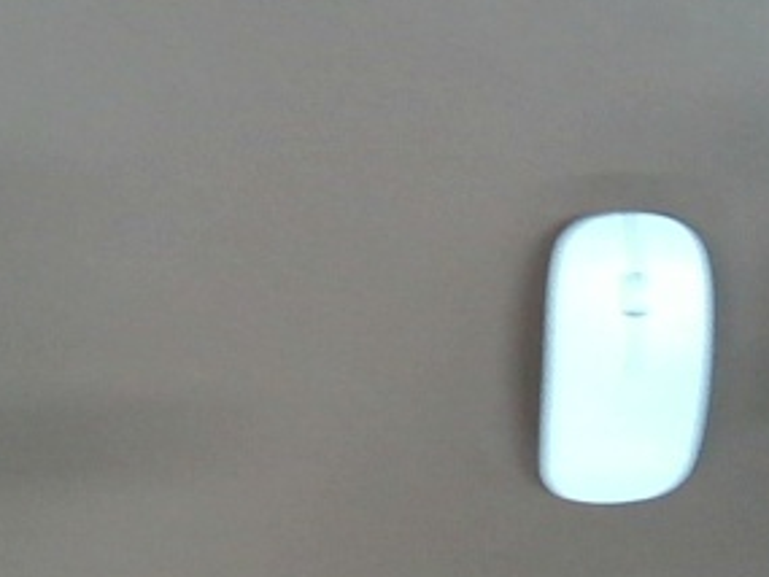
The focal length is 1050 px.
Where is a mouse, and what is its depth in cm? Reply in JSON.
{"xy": [627, 351], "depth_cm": 36.7}
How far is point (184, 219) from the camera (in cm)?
37.3
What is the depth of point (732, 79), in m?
0.37
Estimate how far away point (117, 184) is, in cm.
36.8
